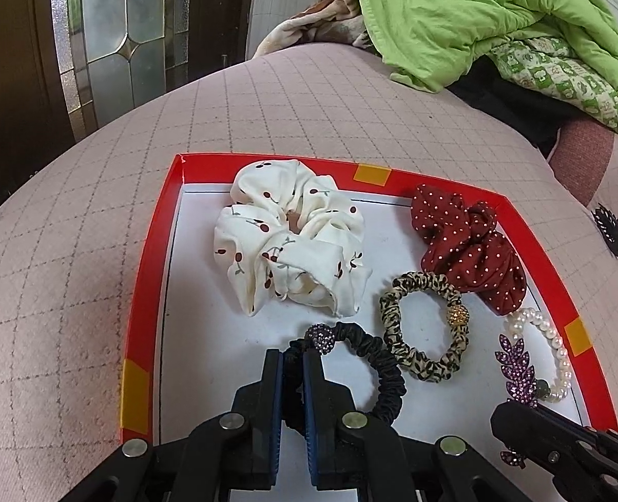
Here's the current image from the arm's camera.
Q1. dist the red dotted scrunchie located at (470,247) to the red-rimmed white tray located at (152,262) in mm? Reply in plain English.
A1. As the crow flies, the red dotted scrunchie located at (470,247) to the red-rimmed white tray located at (152,262) is 175 mm.

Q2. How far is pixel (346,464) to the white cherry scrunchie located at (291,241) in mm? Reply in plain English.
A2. The segment joining pixel (346,464) and the white cherry scrunchie located at (291,241) has a length of 78 mm.

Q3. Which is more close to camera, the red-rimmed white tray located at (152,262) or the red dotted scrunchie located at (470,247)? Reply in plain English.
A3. Comparing how far the red-rimmed white tray located at (152,262) and the red dotted scrunchie located at (470,247) are from the camera, the nearer is the red-rimmed white tray.

